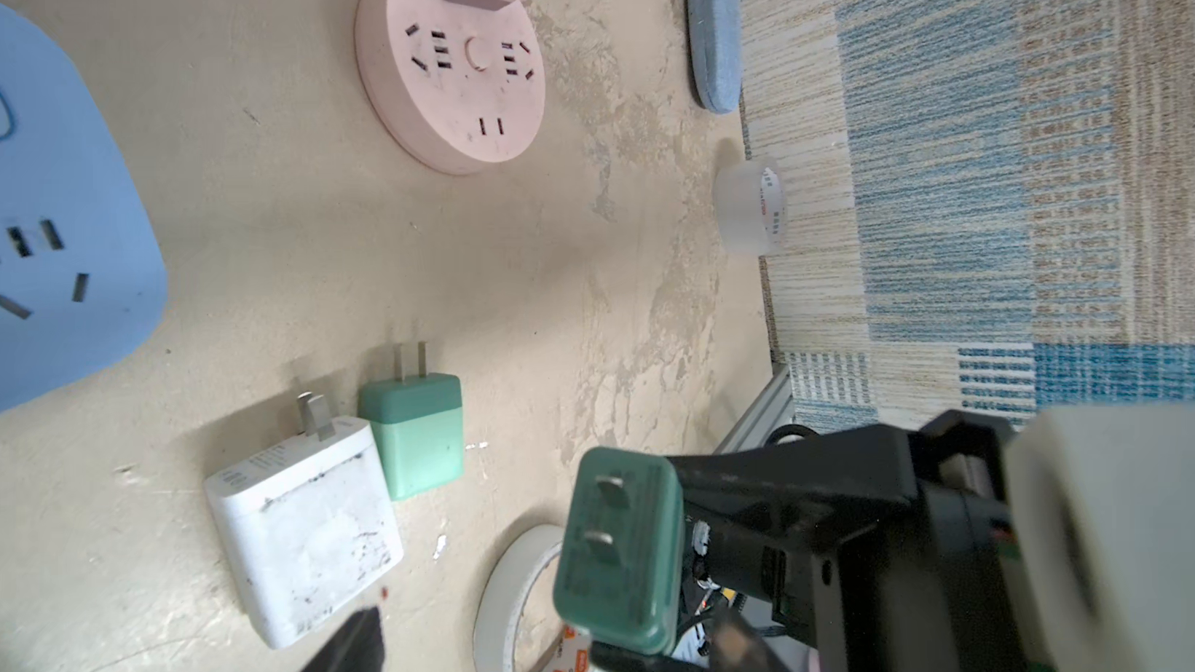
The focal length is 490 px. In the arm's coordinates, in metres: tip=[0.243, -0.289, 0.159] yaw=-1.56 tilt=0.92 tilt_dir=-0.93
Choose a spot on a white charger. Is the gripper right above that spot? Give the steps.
White charger: pixel (301, 505)
Spot straight below the gripper: (300, 457)
Gap right in the picture ≈ -0.001 m
Gap up in the picture ≈ -0.015 m
Picture right, in the arm's axes = (cos(yaw), sin(yaw)) = (cos(-1.56), sin(-1.56)) = (0.011, -1.000)
Picture up, in the arm's axes = (-sin(yaw), cos(yaw)) = (1.000, 0.011)
Move = gap right · picture right + gap up · picture up = -0.001 · (0.011, -1.000) + (-0.015) · (1.000, 0.011) = (-0.015, 0.001) m
Goal = tip + move = (0.243, -0.289) + (-0.015, 0.001) = (0.228, -0.288) m
Length of the move = √((-0.015)² + 0.001²) = 0.015 m
Lined up (within 0.02 m)? 0.015 < 0.02, so yes
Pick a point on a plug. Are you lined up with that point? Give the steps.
Plug: pixel (412, 408)
Spot straight below the gripper: (300, 457)
Gap right in the picture ≈ 0.047 m
Gap up in the picture ≈ 0.009 m
Picture right, in the arm's axes = (cos(yaw), sin(yaw)) = (cos(-1.56), sin(-1.56)) = (0.011, -1.000)
Picture up, in the arm's axes = (-sin(yaw), cos(yaw)) = (1.000, 0.011)
Move = gap right · picture right + gap up · picture up = 0.047 · (0.011, -1.000) + 0.009 · (1.000, 0.011) = (0.010, -0.047) m
Goal = tip + move = (0.243, -0.289) + (0.010, -0.047) = (0.253, -0.336) m
Length of the move = √(0.010² + (-0.047)²) = 0.048 m
Lined up (within 0.02 m)? 0.048 ≥ 0.02, so no
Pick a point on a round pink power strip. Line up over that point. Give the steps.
Round pink power strip: pixel (451, 68)
Spot straight below the gripper: (300, 457)
Gap right in the picture ≈ 0.070 m
Gap up in the picture ≈ 0.156 m
Picture right, in the arm's axes = (cos(yaw), sin(yaw)) = (cos(-1.56), sin(-1.56)) = (0.011, -1.000)
Picture up, in the arm's axes = (-sin(yaw), cos(yaw)) = (1.000, 0.011)
Move = gap right · picture right + gap up · picture up = 0.070 · (0.011, -1.000) + 0.156 · (1.000, 0.011) = (0.157, -0.068) m
Goal = tip + move = (0.243, -0.289) + (0.157, -0.068) = (0.400, -0.357) m
Length of the move = √(0.157² + (-0.068)²) = 0.171 m
Lined up already (within 0.02 m)? 0.171 ≥ 0.02, so no
